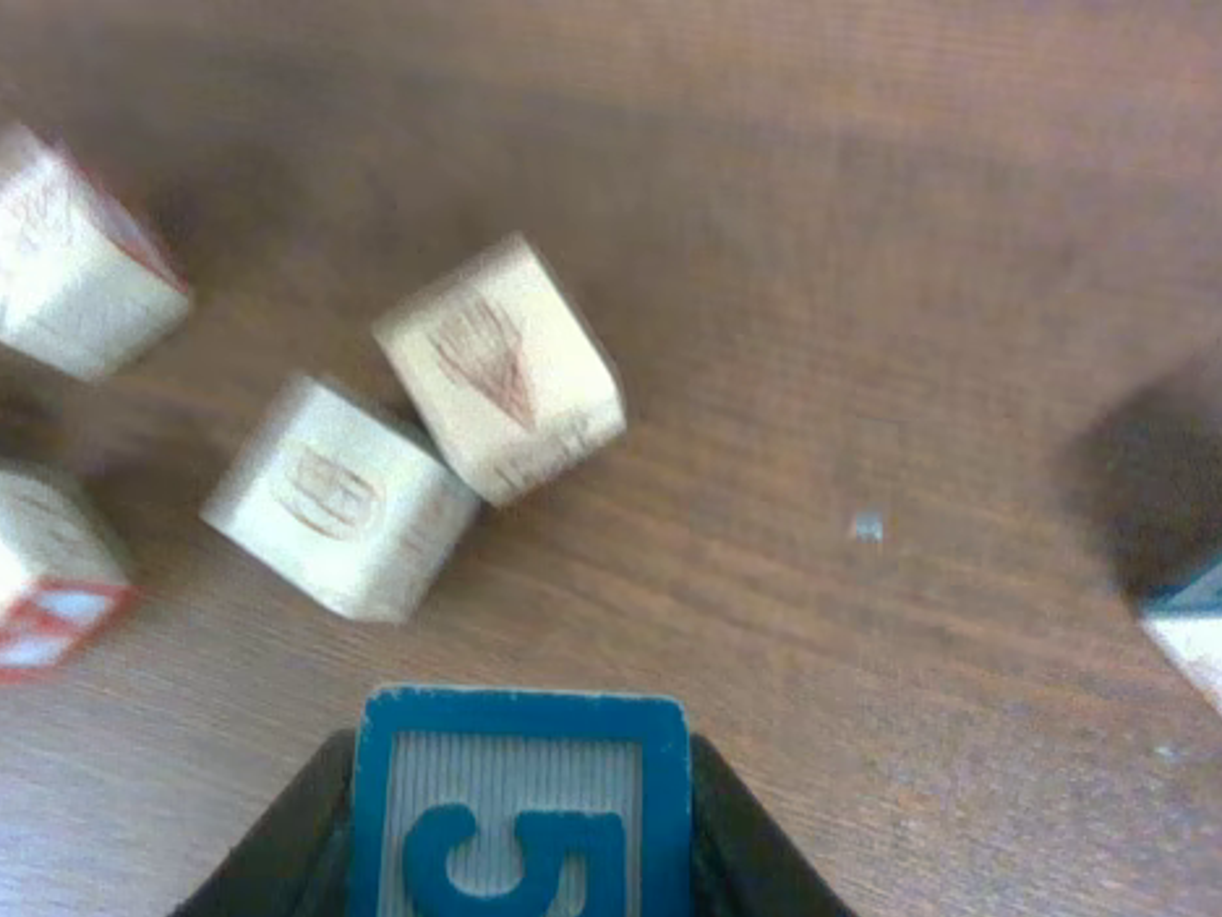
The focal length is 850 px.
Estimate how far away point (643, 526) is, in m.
0.16
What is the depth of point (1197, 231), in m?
0.16
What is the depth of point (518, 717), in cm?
8.1
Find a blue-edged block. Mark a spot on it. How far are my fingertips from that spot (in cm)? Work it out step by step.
Where the fingertips would meet: at (512, 778), depth ≈ 9.5 cm
Blue-edged block: at (518, 785), depth ≈ 7.7 cm
Forward = object depth − fingertip depth = 7.7 − 9.5 = -1.8 cm
Right of the fingertips ≈ 0.1 cm
Down from the fingertips ≈ -0.6 cm
Distance = √(forward² + right² + down²) = √((-1.8)² + 0.1² + (-0.6)²) = 1.9 cm
